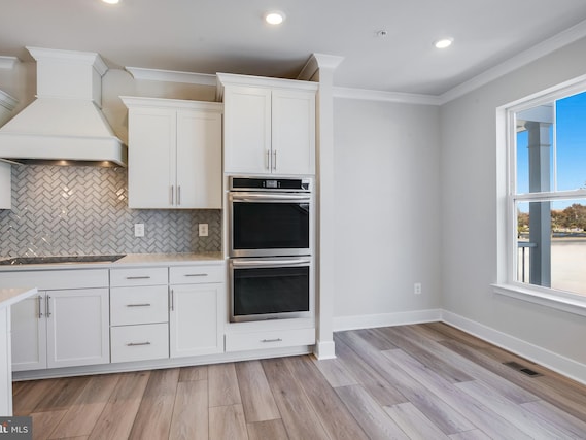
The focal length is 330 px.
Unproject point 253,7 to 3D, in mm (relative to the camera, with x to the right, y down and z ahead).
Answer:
(-263, -1421, 2197)

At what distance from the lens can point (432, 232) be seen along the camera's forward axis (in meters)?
3.94

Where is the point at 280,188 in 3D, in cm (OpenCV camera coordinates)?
(-11, -28, 283)

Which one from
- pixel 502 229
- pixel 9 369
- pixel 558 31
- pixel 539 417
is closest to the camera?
pixel 9 369

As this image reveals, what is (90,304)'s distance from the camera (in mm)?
2548

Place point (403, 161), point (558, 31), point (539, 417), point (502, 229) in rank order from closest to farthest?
1. point (539, 417)
2. point (558, 31)
3. point (502, 229)
4. point (403, 161)

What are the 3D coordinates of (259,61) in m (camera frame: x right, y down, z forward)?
(-0.31, -1.43, 2.95)

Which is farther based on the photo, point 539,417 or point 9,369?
point 539,417

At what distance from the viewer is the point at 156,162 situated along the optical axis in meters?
2.87

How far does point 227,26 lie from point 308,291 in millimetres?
2201

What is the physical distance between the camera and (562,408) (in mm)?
2144

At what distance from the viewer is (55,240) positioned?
298cm

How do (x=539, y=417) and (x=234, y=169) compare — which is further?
(x=234, y=169)

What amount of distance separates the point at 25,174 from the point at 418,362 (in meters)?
3.85

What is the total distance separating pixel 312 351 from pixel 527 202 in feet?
7.94

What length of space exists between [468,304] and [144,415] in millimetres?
3220

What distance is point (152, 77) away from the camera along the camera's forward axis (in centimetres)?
315

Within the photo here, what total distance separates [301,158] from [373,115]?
1.35 meters

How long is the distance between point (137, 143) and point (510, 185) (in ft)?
11.4

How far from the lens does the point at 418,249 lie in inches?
153

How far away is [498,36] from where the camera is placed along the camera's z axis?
8.46ft

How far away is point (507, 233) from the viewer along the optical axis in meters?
3.22
